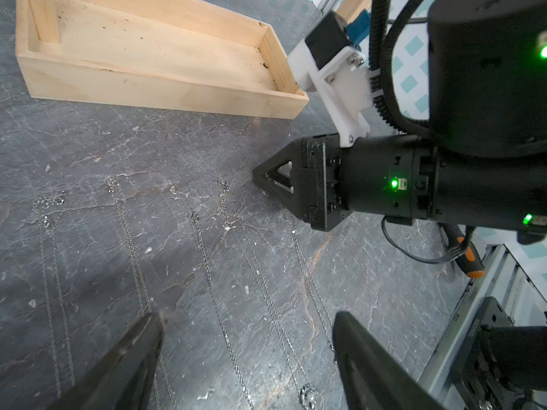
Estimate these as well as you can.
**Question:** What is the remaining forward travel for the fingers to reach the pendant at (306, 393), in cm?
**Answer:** 3.7 centimetres

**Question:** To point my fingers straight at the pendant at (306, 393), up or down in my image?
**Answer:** down

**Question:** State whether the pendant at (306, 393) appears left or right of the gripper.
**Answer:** right

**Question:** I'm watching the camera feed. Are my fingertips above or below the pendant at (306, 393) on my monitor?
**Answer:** above

